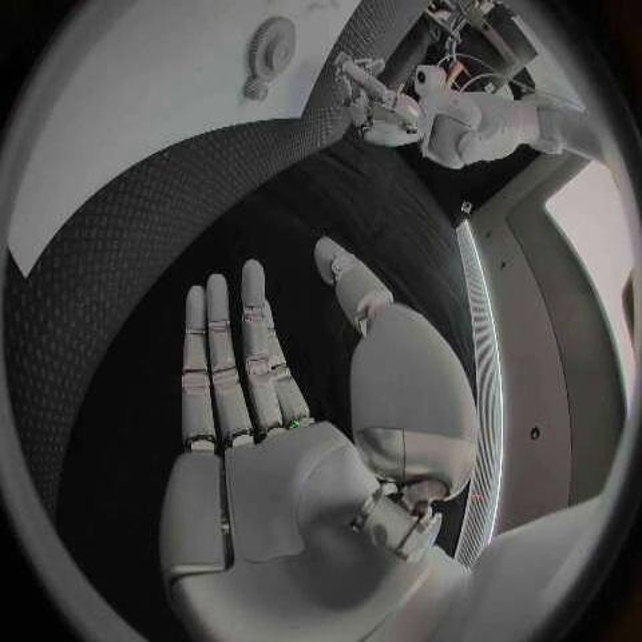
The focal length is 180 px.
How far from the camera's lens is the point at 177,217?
163 millimetres

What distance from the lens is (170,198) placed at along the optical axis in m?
0.137

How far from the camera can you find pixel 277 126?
222 mm

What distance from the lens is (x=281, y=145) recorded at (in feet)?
0.904

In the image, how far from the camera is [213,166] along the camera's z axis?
0.168 m

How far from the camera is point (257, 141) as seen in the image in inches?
8.24

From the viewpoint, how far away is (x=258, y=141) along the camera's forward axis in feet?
0.696
